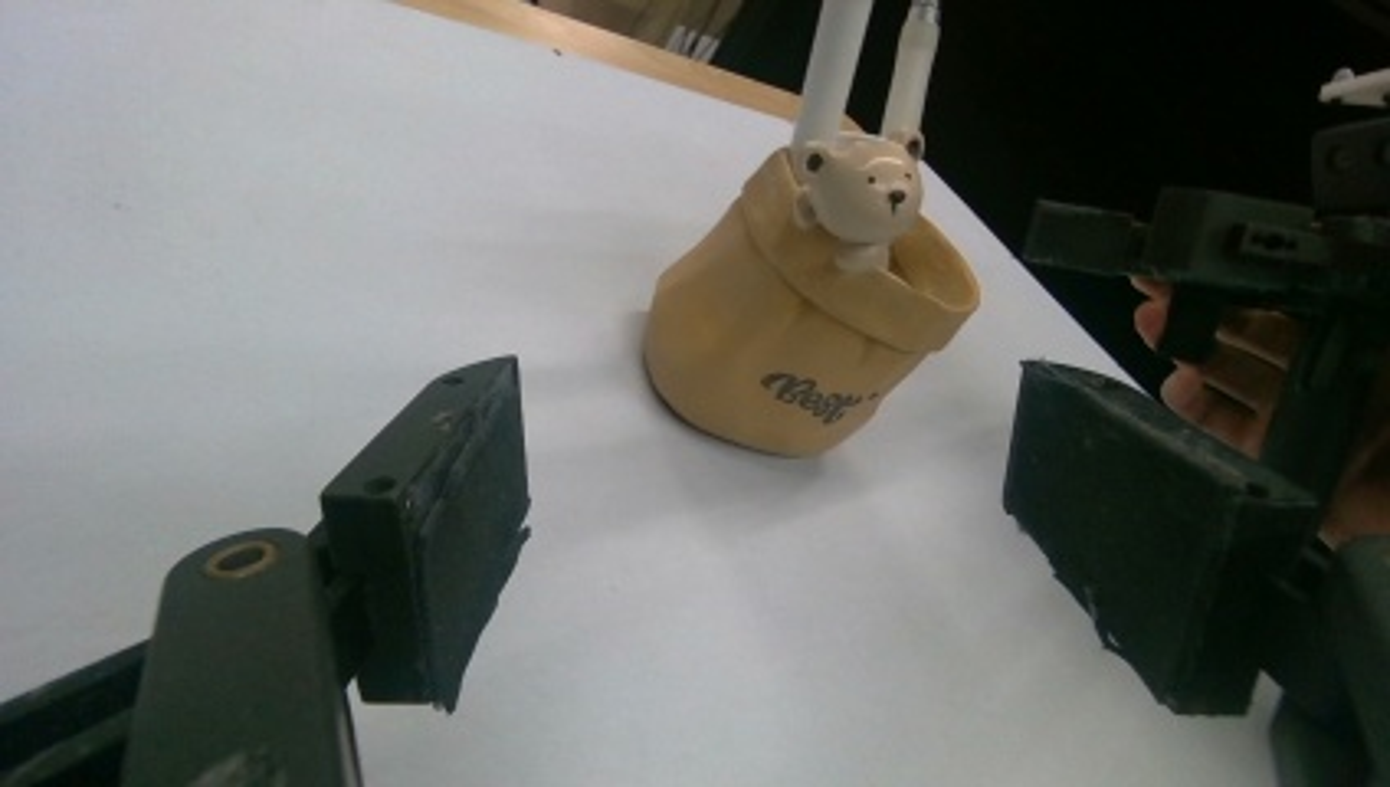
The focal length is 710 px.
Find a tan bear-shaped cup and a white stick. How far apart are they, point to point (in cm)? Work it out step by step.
Tan bear-shaped cup: pixel (824, 290), depth ≈ 19.0 cm
White stick: pixel (840, 57), depth ≈ 19.7 cm
Gap in the image plane ≈ 6.7 cm
Depth gap = 19.7 - 19.0 = 0.7 cm
Distance = sqrt(gap in the image plane^2 + depth gap^2) = sqrt(6.7^2 + 0.7^2) = 6.7 cm
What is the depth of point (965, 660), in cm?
22.2
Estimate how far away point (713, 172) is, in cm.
37.9
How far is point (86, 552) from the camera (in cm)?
11.9
